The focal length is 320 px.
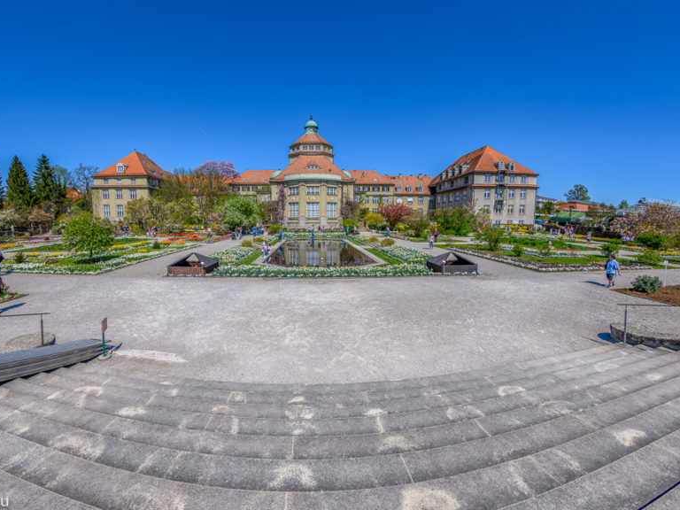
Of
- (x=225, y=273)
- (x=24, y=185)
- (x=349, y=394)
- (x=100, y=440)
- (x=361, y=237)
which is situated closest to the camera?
(x=100, y=440)

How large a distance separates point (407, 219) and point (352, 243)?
14144mm

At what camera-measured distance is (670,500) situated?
309 centimetres

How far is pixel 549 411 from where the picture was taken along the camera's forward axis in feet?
15.9

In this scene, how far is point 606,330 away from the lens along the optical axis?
9.64 metres

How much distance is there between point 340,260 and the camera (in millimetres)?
22711

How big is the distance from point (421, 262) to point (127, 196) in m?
62.2

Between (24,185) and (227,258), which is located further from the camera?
(24,185)

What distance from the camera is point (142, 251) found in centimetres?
2469

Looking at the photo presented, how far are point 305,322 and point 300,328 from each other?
46 centimetres

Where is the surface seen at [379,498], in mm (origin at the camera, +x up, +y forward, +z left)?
(-2265, 3017, -348)

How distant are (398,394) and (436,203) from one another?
243ft

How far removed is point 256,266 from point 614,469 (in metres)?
16.7

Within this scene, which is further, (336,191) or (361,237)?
(336,191)

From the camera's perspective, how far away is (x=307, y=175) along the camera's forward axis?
2213 inches

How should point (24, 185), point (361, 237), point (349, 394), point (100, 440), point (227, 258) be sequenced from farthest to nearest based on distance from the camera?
point (24, 185)
point (361, 237)
point (227, 258)
point (349, 394)
point (100, 440)

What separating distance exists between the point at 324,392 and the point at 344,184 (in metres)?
59.6

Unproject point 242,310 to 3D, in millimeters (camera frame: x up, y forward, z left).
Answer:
(-1876, 10549, 3365)

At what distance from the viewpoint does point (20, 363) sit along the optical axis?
5.11m

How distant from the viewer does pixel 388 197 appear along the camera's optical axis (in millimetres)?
75869

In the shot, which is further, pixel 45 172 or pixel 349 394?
pixel 45 172

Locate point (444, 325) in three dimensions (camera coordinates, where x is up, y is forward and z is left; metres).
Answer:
(-2.06, 9.64, -3.00)

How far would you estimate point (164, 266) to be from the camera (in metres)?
18.9
